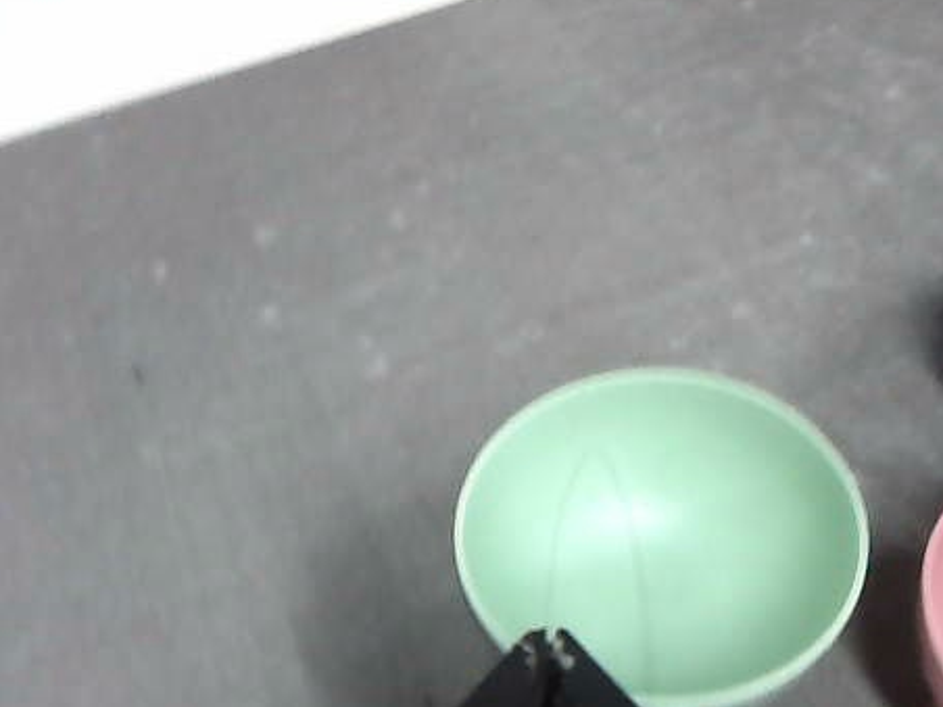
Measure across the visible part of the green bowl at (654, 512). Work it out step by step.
Physical size ≈ 14.9 cm
Edge pixels: (480, 452), (848, 616)
Apparent size = sqrt((848 - 480)^2 + (616 - 452)^2) = 403 px
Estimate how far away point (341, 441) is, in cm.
48.2
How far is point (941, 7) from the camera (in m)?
0.69
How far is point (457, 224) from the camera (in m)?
0.58
